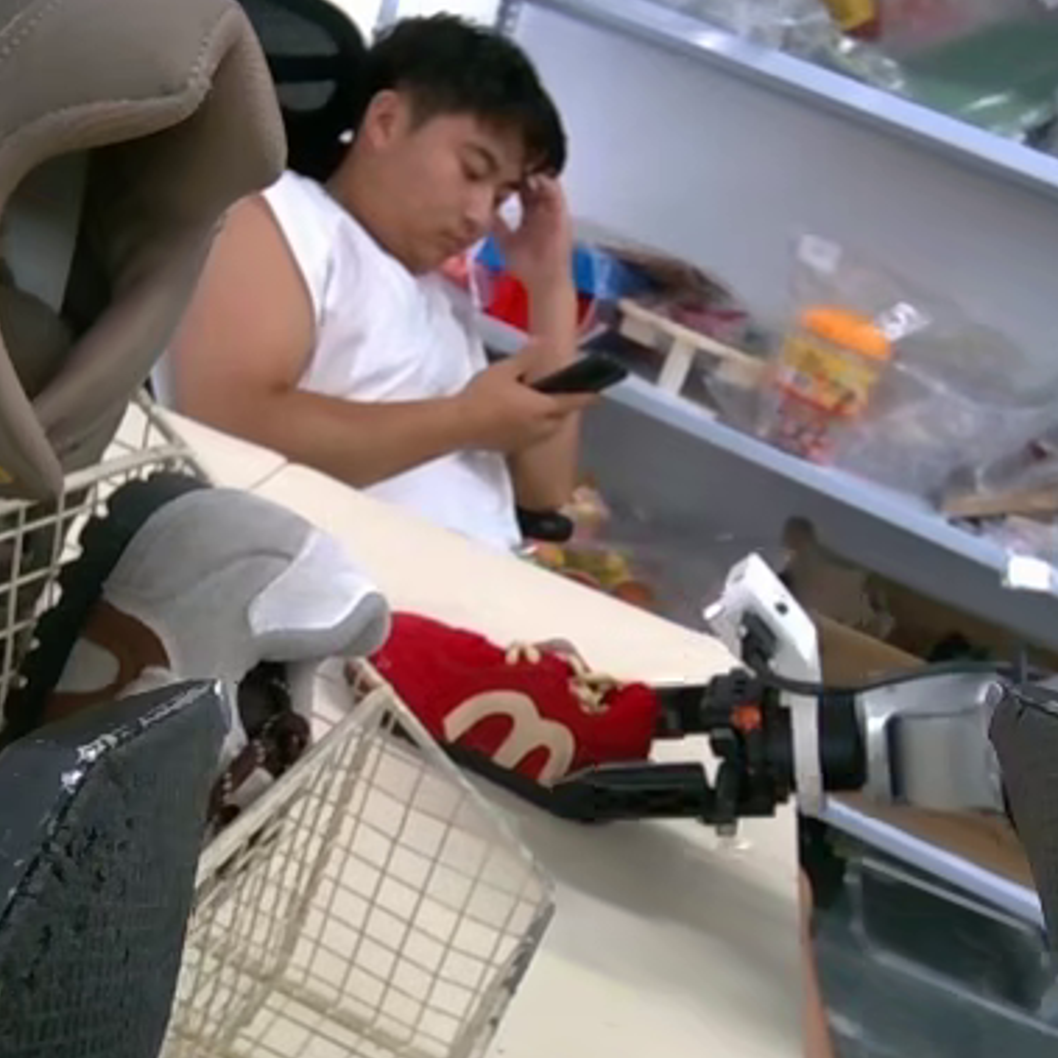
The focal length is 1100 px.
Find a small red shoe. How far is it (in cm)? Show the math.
Pixel: (526, 710)
Opposite edges: (496, 775), (524, 647)
Apparent span = √((524 - 496)² + (775 - 647)²) = 131 px
Actual span ≈ 6.4 cm
Distance = focal length × actual span / apparent span = 1100 × 6.4 / 131 = 53.7 cm
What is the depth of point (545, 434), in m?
1.127
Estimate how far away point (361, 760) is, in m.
0.304
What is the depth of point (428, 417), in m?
1.017
